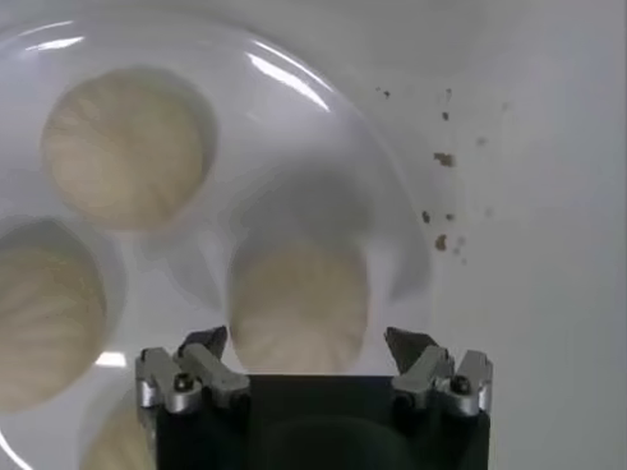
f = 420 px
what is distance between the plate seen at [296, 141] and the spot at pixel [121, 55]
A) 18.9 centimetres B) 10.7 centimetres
B

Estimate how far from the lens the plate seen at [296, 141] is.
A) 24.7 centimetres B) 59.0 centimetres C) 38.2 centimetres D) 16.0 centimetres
A

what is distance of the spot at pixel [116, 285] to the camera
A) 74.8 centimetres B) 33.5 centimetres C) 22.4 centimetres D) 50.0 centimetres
C

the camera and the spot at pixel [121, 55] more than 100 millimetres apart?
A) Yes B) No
A

